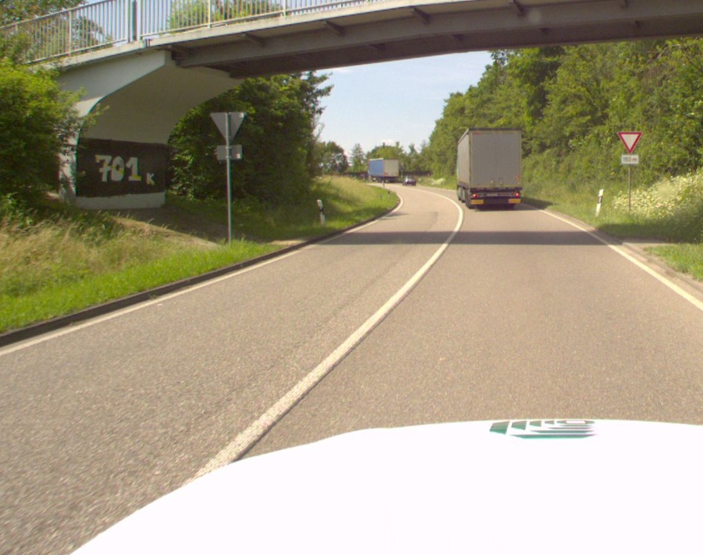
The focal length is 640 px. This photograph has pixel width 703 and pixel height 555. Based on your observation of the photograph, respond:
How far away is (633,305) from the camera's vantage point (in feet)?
23.6

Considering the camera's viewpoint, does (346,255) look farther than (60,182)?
No

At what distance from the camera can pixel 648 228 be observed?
1492 cm

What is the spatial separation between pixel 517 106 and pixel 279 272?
2132 inches

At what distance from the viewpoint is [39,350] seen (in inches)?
303

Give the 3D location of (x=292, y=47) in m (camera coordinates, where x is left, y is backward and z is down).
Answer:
(1.37, -16.21, -5.57)

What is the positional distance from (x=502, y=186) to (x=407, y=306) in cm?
2223

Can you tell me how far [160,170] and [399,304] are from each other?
15448 mm

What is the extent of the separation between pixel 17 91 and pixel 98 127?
4.61m

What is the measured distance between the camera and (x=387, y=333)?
679cm

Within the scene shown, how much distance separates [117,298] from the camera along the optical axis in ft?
32.9

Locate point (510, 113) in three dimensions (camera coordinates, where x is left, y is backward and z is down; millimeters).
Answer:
(-15449, -60577, -15636)

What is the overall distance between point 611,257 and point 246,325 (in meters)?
6.91

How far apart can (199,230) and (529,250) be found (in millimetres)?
10743

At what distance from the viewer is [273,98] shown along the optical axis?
2538 centimetres

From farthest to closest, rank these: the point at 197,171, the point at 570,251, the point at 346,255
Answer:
the point at 197,171 → the point at 346,255 → the point at 570,251

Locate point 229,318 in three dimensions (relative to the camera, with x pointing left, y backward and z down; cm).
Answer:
(127, -829, 43)

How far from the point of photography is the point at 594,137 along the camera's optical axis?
1425 inches

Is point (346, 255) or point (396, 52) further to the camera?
point (396, 52)

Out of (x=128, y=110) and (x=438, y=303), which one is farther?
(x=128, y=110)

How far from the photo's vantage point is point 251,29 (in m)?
15.9

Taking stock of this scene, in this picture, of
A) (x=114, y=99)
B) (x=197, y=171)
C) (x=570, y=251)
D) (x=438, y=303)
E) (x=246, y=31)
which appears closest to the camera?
(x=438, y=303)

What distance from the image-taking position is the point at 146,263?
14.2m
